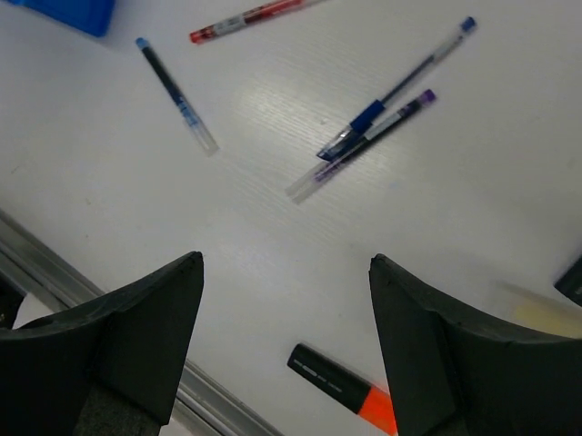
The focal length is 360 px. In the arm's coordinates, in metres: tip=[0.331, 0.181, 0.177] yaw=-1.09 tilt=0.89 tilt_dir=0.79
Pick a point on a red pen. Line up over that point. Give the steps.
Red pen: at (244, 18)
Spot straight below the gripper: (361, 231)
Gap right in the picture ≈ -0.101 m
Gap up in the picture ≈ 0.186 m
Picture right, in the arm's axes = (cos(yaw), sin(yaw)) = (cos(-1.09), sin(-1.09)) = (0.462, -0.887)
Picture up, in the arm's axes = (-sin(yaw), cos(yaw)) = (0.887, 0.462)
Move = gap right × picture right + gap up × picture up = -0.101 × (0.462, -0.887) + 0.186 × (0.887, 0.462) = (0.118, 0.176) m
Goal = tip + move = (0.331, 0.181) + (0.118, 0.176) = (0.449, 0.357) m
Distance to move = √(0.118² + 0.176²) = 0.212 m
Lined up already (within 0.02 m)? 0.212 ≥ 0.02, so no
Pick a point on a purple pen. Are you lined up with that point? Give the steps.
Purple pen: at (359, 145)
Spot straight below the gripper: (361, 231)
Gap right in the picture ≈ 0.000 m
Gap up in the picture ≈ 0.070 m
Picture right, in the arm's axes = (cos(yaw), sin(yaw)) = (cos(-1.09), sin(-1.09)) = (0.462, -0.887)
Picture up, in the arm's axes = (-sin(yaw), cos(yaw)) = (0.887, 0.462)
Move = gap right × picture right + gap up × picture up = 0.000 × (0.462, -0.887) + 0.070 × (0.887, 0.462) = (0.062, 0.032) m
Goal = tip + move = (0.331, 0.181) + (0.062, 0.032) = (0.393, 0.213) m
Distance to move = √(0.062² + 0.032²) = 0.070 m
Lined up (within 0.02 m)? 0.070 ≥ 0.02, so no
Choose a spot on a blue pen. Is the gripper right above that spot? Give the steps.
Blue pen: at (396, 89)
Spot straight below the gripper: (361, 231)
Gap right in the picture ≈ 0.028 m
Gap up in the picture ≈ 0.112 m
Picture right, in the arm's axes = (cos(yaw), sin(yaw)) = (cos(-1.09), sin(-1.09)) = (0.462, -0.887)
Picture up, in the arm's axes = (-sin(yaw), cos(yaw)) = (0.887, 0.462)
Move = gap right × picture right + gap up × picture up = 0.028 × (0.462, -0.887) + 0.112 × (0.887, 0.462) = (0.112, 0.027) m
Goal = tip + move = (0.331, 0.181) + (0.112, 0.027) = (0.443, 0.208) m
Distance to move = √(0.112² + 0.027²) = 0.115 m
Lined up (within 0.02 m)? 0.115 ≥ 0.02, so no
